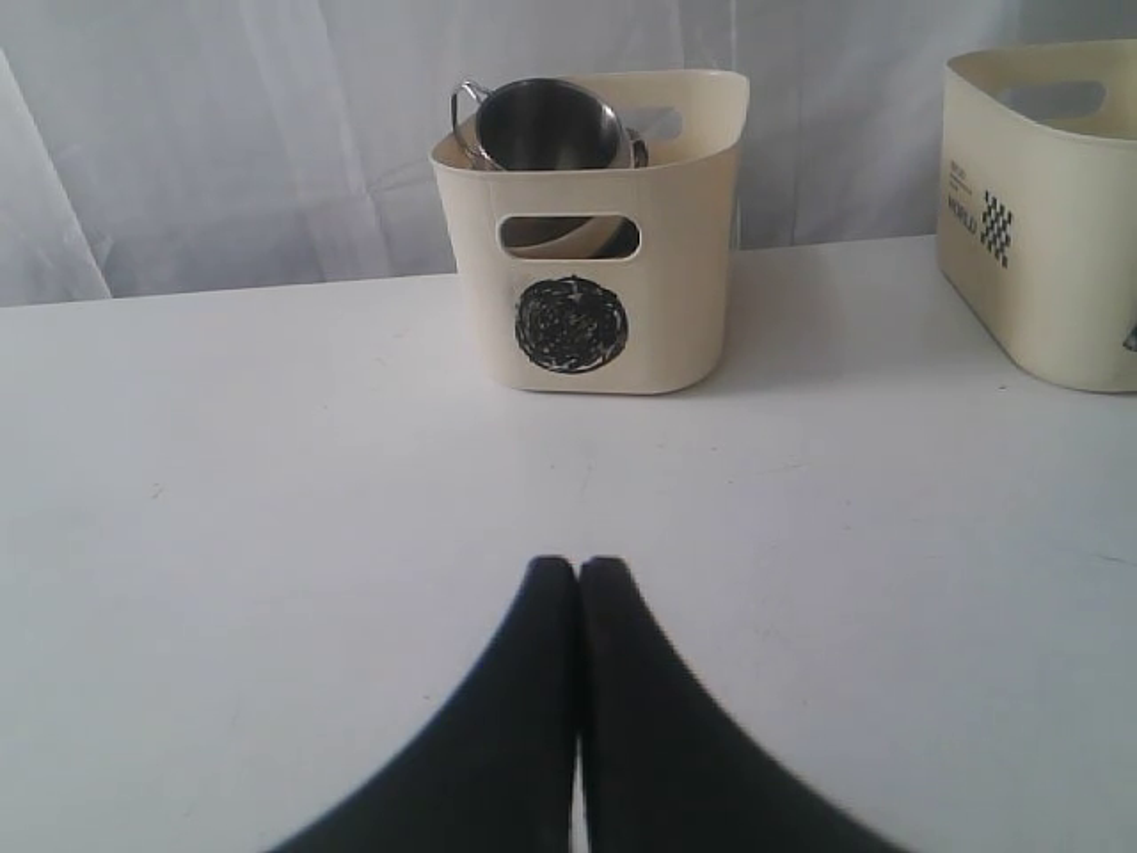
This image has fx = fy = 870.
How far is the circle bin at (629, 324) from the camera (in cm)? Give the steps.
Actual span ≈ 15.5 cm
Opposite edges: (450, 232), (729, 232)
Span in pixels = 729 - 450 = 279 px
Depth = focal length · actual span / span in pixels = 870 · 15.5 / 279 = 48.3 cm
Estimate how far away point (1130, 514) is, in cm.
40.0
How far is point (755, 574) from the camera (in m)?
0.385
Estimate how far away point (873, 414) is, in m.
0.488
